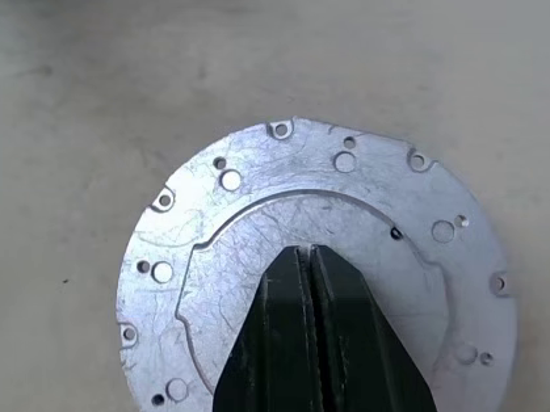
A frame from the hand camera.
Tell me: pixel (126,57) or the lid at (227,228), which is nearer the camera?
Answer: The lid at (227,228).
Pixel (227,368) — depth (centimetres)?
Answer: 7.2 cm.
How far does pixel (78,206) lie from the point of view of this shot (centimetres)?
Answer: 17.6 cm.
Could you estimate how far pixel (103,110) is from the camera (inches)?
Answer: 7.5 in.
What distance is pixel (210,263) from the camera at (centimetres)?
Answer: 11.0 cm.
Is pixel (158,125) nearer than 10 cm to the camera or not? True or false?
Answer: False.
